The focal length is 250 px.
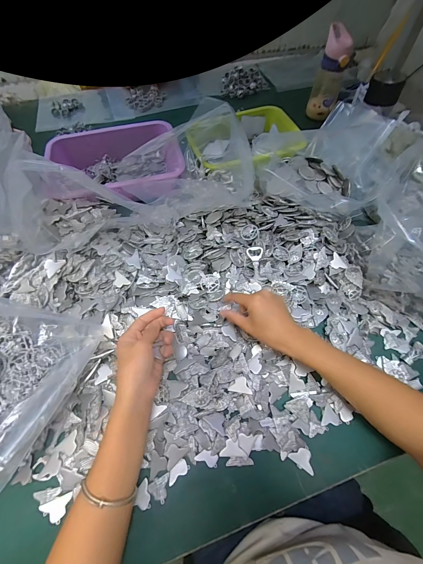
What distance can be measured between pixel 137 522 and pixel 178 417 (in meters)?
0.122

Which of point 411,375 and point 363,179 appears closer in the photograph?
point 411,375

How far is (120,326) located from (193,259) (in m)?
0.175

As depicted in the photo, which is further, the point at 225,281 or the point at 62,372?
the point at 225,281

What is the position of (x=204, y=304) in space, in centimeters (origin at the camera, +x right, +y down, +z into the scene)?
(-1.1, 3.7, 42.3)

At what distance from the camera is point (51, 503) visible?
12.52 inches

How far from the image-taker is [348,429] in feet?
1.161

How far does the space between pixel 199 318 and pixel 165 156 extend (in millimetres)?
479

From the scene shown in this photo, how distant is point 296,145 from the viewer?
2.036 ft

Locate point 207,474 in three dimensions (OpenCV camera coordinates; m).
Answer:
(-0.005, 0.255, 0.332)

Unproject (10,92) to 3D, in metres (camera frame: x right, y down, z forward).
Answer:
(-1.053, -0.994, 1.312)

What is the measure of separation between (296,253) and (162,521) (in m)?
0.445

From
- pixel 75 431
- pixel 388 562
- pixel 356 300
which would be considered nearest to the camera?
pixel 388 562

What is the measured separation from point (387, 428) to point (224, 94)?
0.974 metres

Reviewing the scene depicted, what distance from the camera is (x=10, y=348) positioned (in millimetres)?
337

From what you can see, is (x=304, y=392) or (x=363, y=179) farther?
(x=363, y=179)

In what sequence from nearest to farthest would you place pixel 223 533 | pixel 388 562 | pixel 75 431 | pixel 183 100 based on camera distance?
pixel 388 562, pixel 223 533, pixel 75 431, pixel 183 100

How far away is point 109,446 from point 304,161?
2.033 feet

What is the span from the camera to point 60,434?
0.354 metres

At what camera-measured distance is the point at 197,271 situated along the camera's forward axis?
465mm

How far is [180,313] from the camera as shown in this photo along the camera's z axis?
15.99 inches

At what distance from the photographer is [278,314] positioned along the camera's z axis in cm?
35.2

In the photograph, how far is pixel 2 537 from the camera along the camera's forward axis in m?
0.316
